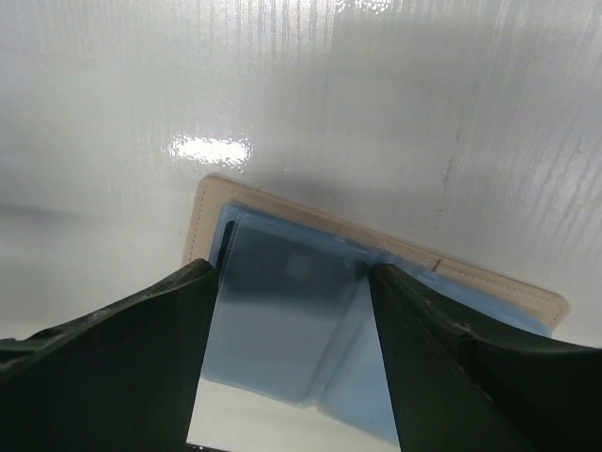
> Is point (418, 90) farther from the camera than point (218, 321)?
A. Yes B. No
B
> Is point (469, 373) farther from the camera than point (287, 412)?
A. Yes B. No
B
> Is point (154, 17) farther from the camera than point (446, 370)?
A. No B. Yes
B
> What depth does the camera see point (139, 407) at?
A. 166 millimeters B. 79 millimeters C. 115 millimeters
B
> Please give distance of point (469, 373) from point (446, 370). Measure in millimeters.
10 millimeters
